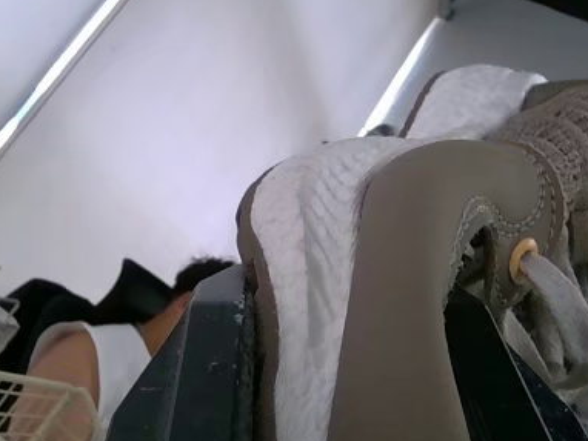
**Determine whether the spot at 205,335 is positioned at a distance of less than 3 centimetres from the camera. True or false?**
False

